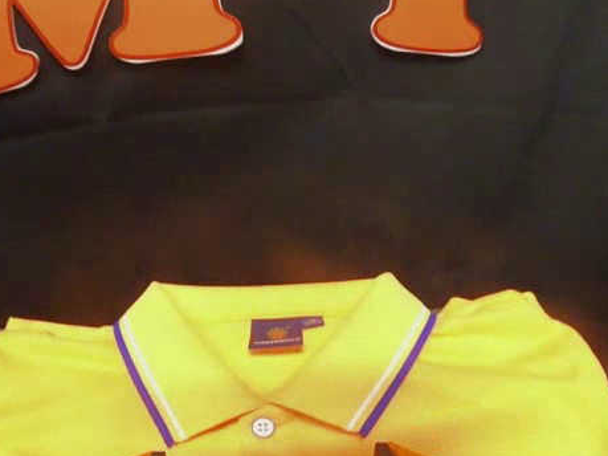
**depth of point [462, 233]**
652 mm.

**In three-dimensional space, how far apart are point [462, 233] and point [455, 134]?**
187 mm.

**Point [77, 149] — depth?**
476 mm.

